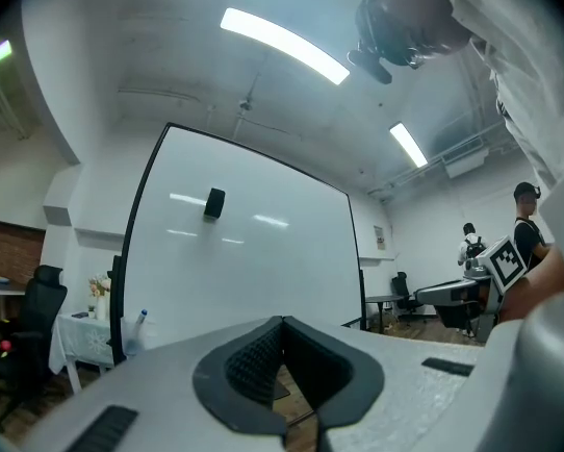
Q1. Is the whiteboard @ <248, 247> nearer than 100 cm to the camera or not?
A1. Yes.

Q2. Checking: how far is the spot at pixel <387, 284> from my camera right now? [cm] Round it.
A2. 305 cm.

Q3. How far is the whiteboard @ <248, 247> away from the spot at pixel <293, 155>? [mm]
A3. 2386 mm.

